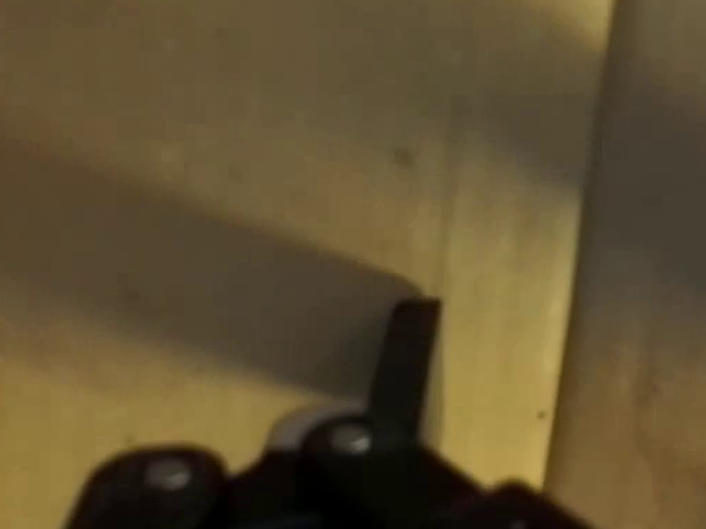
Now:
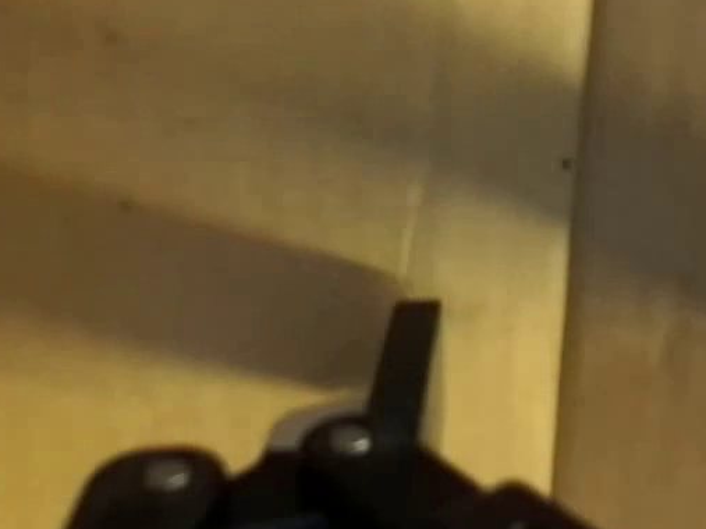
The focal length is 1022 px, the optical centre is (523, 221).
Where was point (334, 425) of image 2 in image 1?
on the gripper
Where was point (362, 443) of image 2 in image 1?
on the gripper
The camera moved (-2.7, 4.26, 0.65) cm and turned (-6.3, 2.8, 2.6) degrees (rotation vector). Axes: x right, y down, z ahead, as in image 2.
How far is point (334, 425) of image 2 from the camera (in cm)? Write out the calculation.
Match in image 1: it moves with the camera, so can't triangulate
Depth by eye ≈ 11.7 cm
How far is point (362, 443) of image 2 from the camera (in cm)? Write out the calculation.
Match in image 1: it moves with the camera, so can't triangulate
Depth by eye ≈ 11.5 cm
